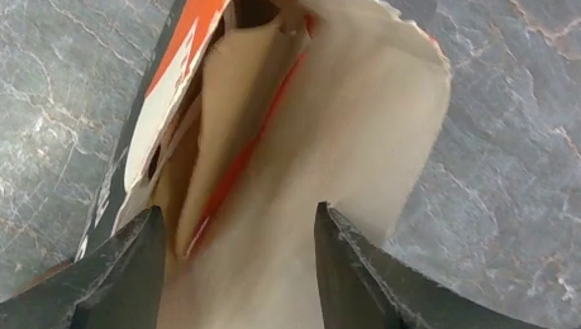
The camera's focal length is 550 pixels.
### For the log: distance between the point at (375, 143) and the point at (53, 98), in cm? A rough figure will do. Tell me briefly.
Close to 16 cm.

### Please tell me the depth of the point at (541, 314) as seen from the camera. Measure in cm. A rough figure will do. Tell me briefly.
Somewhere near 35 cm.

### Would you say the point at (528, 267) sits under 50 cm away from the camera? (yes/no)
yes

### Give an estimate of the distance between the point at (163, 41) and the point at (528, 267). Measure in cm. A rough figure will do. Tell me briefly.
Just about 24 cm.

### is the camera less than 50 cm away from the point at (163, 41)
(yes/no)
yes

